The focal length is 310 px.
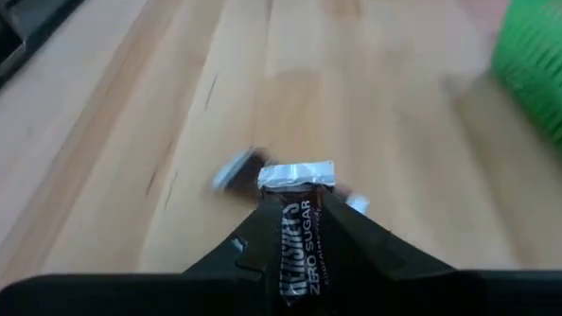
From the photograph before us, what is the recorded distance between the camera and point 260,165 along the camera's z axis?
6.95 inches

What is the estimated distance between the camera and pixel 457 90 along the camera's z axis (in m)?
0.220

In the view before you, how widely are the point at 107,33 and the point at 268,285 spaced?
285 mm

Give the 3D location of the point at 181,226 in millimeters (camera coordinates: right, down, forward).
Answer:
(-50, 34, 154)

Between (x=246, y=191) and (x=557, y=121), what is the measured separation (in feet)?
0.606

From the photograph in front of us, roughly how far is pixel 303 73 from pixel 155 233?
15.1cm

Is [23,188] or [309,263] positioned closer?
[309,263]

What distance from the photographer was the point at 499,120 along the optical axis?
0.660 feet

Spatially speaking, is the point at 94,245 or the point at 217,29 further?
the point at 217,29

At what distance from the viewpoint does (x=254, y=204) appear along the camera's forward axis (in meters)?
0.162

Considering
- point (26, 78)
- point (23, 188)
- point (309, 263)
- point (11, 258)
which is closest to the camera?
point (309, 263)

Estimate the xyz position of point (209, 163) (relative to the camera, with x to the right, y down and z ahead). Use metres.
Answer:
(-0.042, 0.003, 0.179)

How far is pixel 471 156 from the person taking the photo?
0.183 m

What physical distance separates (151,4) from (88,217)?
0.764 ft

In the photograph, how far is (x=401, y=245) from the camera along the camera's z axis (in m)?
0.069

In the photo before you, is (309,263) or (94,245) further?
(94,245)

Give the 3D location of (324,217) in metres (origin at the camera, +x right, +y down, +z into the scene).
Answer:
(0.014, 0.018, 0.095)

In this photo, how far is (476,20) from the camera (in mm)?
282

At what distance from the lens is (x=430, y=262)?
0.204 ft

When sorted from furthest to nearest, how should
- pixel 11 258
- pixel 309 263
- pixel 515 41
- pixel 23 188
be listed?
pixel 515 41 > pixel 23 188 > pixel 11 258 > pixel 309 263

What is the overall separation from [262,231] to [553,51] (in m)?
0.201

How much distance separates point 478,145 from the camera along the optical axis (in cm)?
18.8

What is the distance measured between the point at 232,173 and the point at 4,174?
5.16 inches
